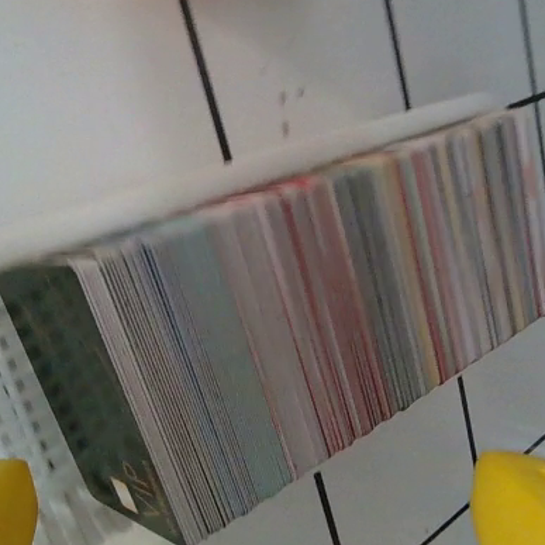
Please estimate the fingertips' distance from the cards at 349,300.
1: 0.166 metres 2: 0.047 metres 3: 0.025 metres 4: 0.088 metres
Answer: 4
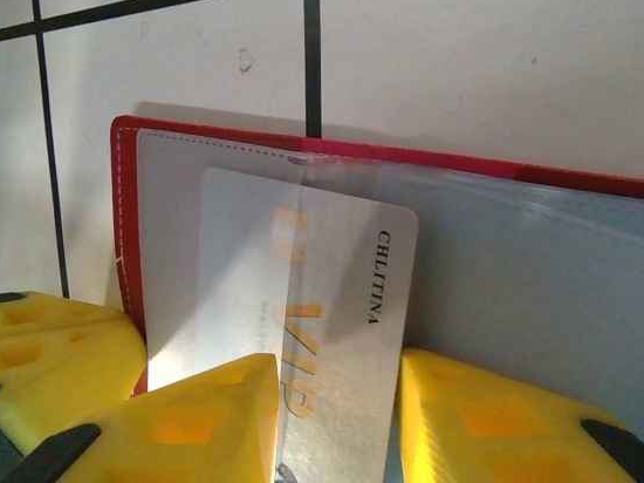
Please estimate the fingertips' distance from the credit card at 302,272.
1: 0.036 metres 2: 0.022 metres
Answer: 2
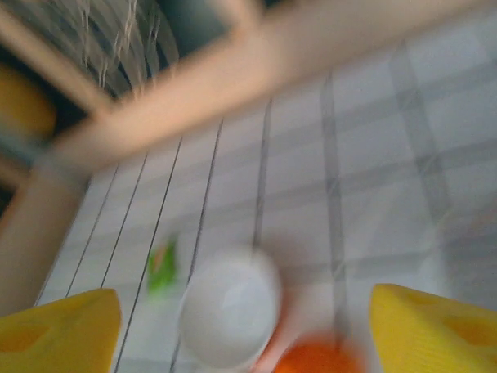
Please estimate the fingertips' distance from the white bowl at 229,316.
1: 0.493 metres 2: 0.274 metres
Answer: 2
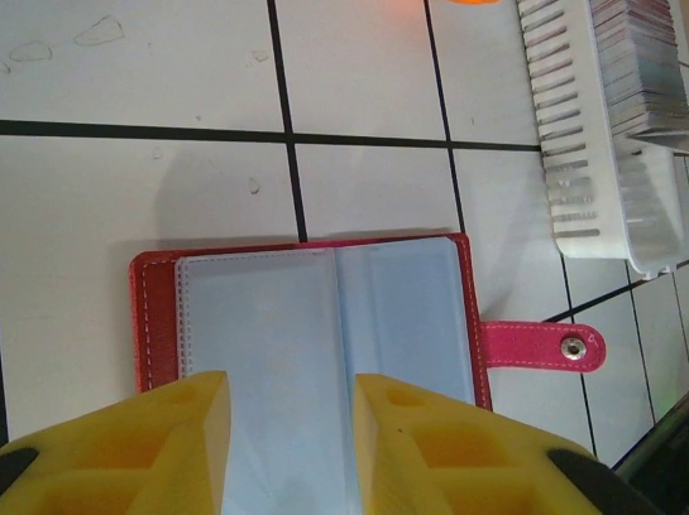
Please estimate the fingertips' distance from the open card holder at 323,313.
1: 0.156 metres 2: 0.081 metres
Answer: 2
